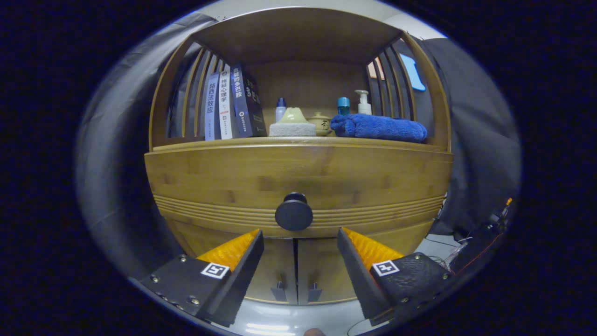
| closer to camera (the point at <269, 189> vs the blue towel at <378, 127>) | the point at <269, 189> |
| range the drawer at <214, 182> to the countertop at <298, 141> | 0.122 m |
| depth at the drawer at <214, 182> | 0.175 m |
| the countertop at <298, 141> camera distance | 0.172 m |
| less depth (the point at <306, 217> vs the point at <208, 208>) | the point at <306, 217> |
| the point at <181, 167> depth value | 0.170 m |
